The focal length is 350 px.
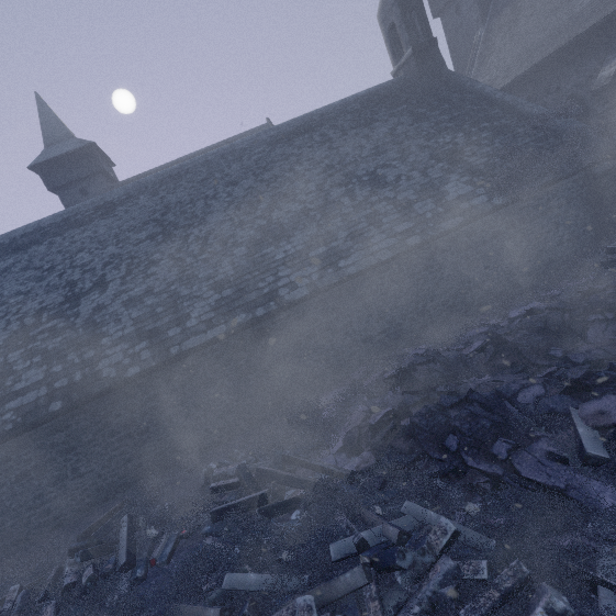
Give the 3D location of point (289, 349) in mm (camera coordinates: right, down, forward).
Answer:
(-530, 1202, 9916)

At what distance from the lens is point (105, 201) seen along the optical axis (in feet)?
46.6

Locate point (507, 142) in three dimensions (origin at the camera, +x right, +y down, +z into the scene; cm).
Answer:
(689, -568, 1250)

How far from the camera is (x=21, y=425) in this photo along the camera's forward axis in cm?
847

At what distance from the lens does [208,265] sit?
35.9 feet

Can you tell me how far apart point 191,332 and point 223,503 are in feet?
14.8

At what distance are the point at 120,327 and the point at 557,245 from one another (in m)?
13.7

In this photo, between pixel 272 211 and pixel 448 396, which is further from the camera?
pixel 272 211

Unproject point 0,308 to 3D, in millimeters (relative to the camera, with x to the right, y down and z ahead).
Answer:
(-10043, 20, 11380)

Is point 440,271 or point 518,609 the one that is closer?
point 518,609

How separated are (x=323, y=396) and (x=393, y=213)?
605cm

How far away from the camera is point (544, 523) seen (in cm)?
379

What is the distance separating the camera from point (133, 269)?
1139 centimetres

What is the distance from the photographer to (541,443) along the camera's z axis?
15.8 feet

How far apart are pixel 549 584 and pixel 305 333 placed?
7.31m

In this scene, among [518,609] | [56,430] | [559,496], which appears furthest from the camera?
[56,430]

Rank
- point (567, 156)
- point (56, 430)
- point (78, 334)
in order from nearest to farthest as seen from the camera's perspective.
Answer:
point (56, 430)
point (78, 334)
point (567, 156)

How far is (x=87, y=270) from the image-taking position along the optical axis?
38.7 ft

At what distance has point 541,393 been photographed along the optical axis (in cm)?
571

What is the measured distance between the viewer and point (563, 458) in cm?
441

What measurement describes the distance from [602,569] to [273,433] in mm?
6313

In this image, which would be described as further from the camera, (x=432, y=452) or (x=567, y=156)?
(x=567, y=156)

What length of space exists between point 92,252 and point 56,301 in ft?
7.32
